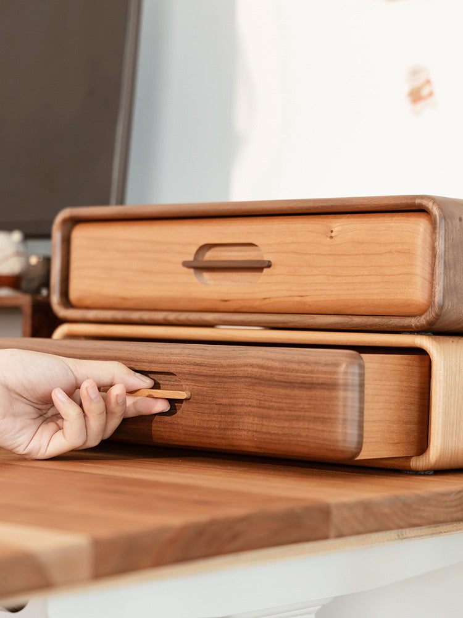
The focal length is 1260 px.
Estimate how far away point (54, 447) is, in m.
0.94
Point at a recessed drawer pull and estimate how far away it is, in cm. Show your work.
Location: (155, 393)
Edge pixels: (100, 389), (191, 395)
Size in the image = √((191 - 100)² + (395 - 389)²) = 91 px
True size ≈ 7.0 cm
Distance from the camera = focal length × true size / size in the image = 1260 × 7.0 / 91 = 96.9 cm
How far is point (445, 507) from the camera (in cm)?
86.3
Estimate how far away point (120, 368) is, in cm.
98.2
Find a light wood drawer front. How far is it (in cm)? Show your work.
Location: (256, 263)
Edge pixels: (71, 266), (431, 263)
Size in the image = √((431 - 71)² + (266 - 263)²) = 360 px
True size ≈ 30.5 cm
Distance from the camera = focal length × true size / size in the image = 1260 × 30.5 / 360 = 106.8 cm
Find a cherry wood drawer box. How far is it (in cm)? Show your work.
Location: (279, 392)
Edge pixels: (4, 345), (449, 413)
Size in the image = √((449 - 4)² + (413 - 345)²) = 450 px
True size ≈ 33.5 cm
Distance from the camera = focal length × true size / size in the image = 1260 × 33.5 / 450 = 93.8 cm
